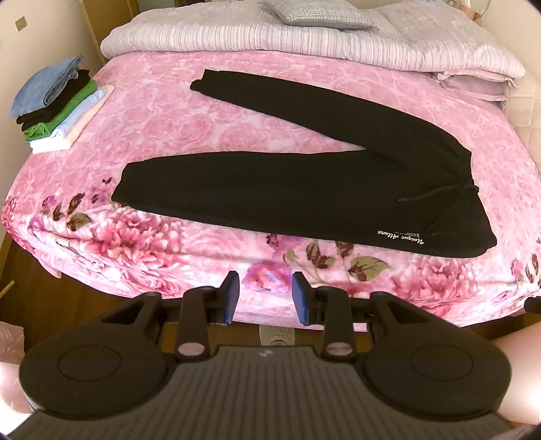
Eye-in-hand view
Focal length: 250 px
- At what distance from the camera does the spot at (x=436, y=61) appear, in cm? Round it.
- Roughly 68 cm.
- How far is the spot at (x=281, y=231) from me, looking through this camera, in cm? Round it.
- Its depth is about 46 cm.
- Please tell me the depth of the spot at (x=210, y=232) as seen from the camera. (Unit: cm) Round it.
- I'd say 46 cm.
